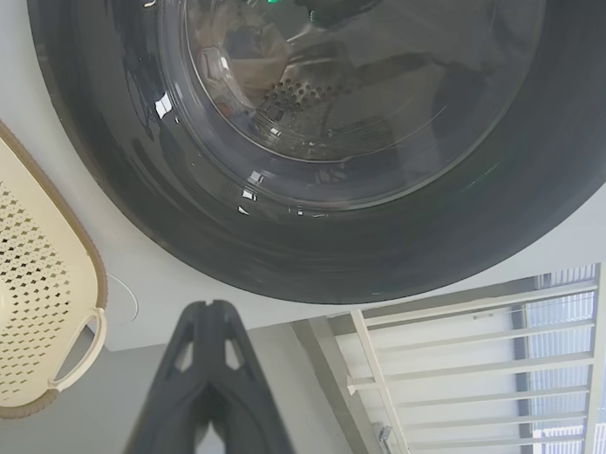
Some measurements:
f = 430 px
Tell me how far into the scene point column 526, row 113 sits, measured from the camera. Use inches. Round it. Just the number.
14

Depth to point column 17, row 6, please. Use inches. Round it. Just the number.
13

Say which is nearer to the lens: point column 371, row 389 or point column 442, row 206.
point column 442, row 206

